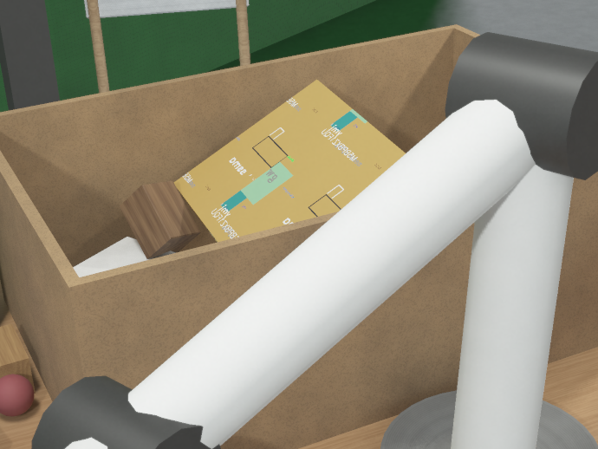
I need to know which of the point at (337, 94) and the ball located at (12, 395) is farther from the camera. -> point at (337, 94)
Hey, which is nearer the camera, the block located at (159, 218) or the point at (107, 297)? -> point at (107, 297)
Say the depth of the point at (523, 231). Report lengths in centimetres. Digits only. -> 46.1
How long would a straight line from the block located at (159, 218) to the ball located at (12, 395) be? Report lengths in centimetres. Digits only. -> 24.2
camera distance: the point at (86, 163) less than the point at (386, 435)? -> No.
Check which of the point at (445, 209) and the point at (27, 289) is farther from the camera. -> point at (27, 289)
